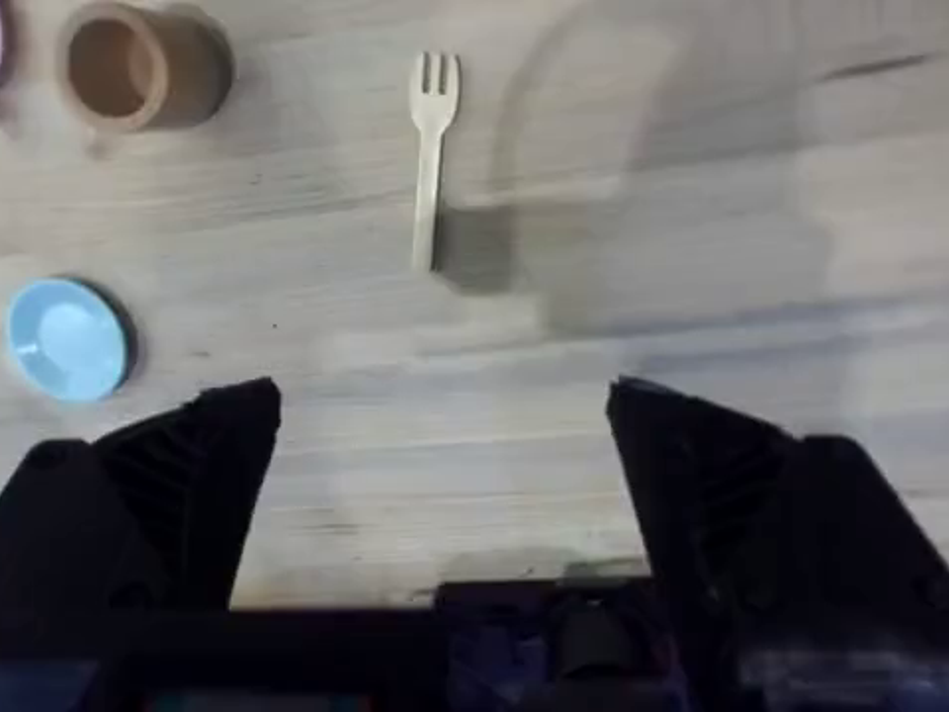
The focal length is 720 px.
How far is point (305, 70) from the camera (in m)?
0.38
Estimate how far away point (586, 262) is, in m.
0.39
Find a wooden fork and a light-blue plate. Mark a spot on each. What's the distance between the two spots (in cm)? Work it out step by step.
Wooden fork: at (430, 147), depth ≈ 37.7 cm
Light-blue plate: at (72, 339), depth ≈ 44.9 cm
Offset across the image ≈ 24.4 cm
Depth offset = 44.9 - 37.7 = 7.2 cm
Total distance = sqrt(offset across the image^2 + depth offset^2) = sqrt(24.4^2 + 7.2^2) = 25.4 cm
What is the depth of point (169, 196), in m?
0.41
